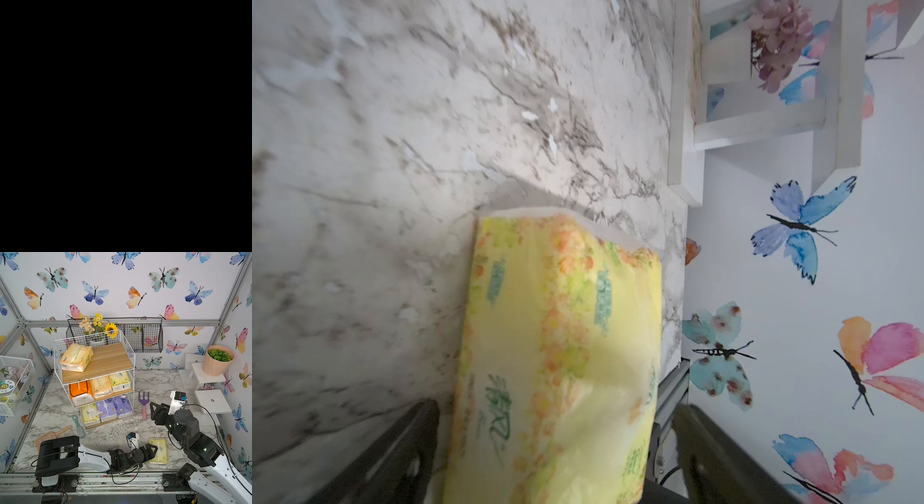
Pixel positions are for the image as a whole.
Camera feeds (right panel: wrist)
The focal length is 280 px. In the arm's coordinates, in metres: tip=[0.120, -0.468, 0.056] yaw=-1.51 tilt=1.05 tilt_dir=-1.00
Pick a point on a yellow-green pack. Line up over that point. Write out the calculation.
Yellow-green pack: pixel (559, 326)
Where the gripper would land: (555, 417)
Error right in the image ~ -0.009 m
Error up in the image ~ 0.032 m
Image right, in the arm's axes = (cos(yaw), sin(yaw)) = (cos(-1.51), sin(-1.51)) = (0.061, -0.998)
Image up, in the arm's axes = (-sin(yaw), cos(yaw)) = (0.998, 0.061)
Move = error right * image right + error up * image up = -0.009 * (0.061, -0.998) + 0.032 * (0.998, 0.061) = (0.031, 0.011) m
New position = tip + move = (0.120, -0.468) + (0.031, 0.011) = (0.151, -0.457) m
Length of the move = sqrt(0.031**2 + 0.011**2) = 0.033 m
Lined up before the move (within 0.02 m)? 0.033 >= 0.02, so no
